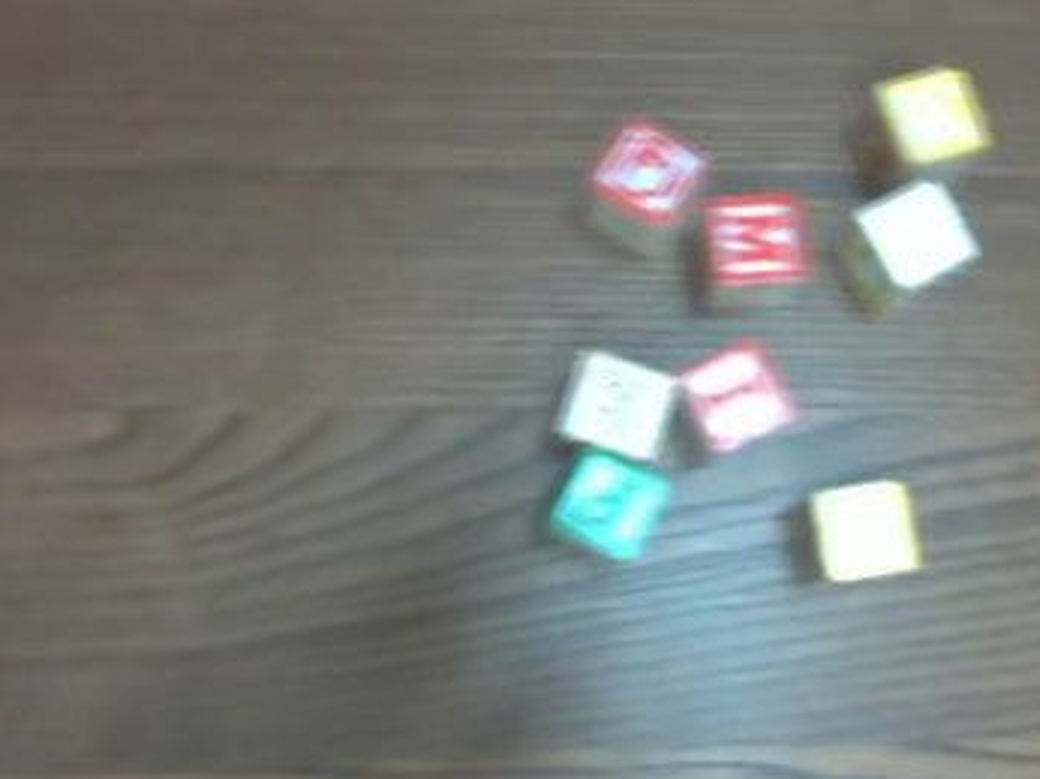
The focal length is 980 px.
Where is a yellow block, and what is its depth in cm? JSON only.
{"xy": [930, 103], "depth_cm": 33.9}
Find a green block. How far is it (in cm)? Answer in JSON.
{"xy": [617, 497], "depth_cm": 31.6}
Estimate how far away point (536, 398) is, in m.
0.347
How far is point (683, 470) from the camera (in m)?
0.350
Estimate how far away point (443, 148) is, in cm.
35.1
